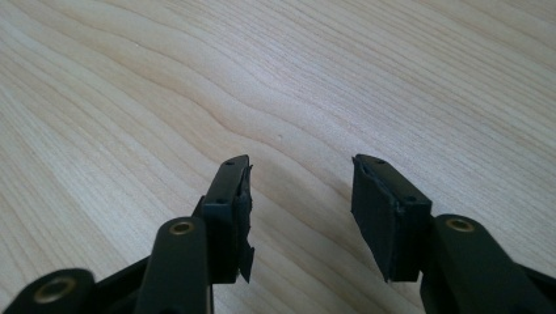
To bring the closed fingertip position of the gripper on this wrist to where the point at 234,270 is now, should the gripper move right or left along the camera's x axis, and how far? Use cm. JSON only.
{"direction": "left", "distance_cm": 2.0}

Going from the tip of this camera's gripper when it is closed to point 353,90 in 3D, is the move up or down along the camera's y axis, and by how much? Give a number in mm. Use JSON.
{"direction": "up", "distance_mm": 37}

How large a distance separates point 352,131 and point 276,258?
0.06m

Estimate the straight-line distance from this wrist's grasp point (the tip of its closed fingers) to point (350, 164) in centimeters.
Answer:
2.4

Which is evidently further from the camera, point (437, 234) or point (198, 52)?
point (198, 52)

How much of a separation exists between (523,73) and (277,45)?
0.365ft

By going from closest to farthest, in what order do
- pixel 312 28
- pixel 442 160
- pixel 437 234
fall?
pixel 437 234 → pixel 442 160 → pixel 312 28

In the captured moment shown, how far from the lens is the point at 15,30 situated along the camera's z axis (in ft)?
0.52

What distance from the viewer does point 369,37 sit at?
0.14m

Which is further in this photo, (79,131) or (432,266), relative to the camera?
(79,131)

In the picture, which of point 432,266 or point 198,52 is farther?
point 198,52

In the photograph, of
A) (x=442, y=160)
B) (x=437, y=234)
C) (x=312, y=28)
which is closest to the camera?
(x=437, y=234)

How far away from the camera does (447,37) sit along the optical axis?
0.13 meters

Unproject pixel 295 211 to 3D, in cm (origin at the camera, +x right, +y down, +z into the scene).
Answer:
(0.7, 2.2, 11.7)

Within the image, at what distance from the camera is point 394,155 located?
120 millimetres

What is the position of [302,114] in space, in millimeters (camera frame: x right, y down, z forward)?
(11, -19, 129)

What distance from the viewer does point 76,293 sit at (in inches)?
2.01

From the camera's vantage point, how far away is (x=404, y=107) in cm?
12.5

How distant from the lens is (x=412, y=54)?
13.2 centimetres

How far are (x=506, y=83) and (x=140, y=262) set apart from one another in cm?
15.5

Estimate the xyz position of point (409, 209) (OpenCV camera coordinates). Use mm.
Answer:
(31, 12, 66)

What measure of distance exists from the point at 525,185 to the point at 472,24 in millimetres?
78

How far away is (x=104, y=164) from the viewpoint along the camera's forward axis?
0.428 feet

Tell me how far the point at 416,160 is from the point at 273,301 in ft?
0.26

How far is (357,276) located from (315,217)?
27 mm

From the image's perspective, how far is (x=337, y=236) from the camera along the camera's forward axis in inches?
4.43

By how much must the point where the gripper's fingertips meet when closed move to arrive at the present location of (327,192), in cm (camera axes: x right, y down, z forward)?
(1.2, 0.8, 0.5)
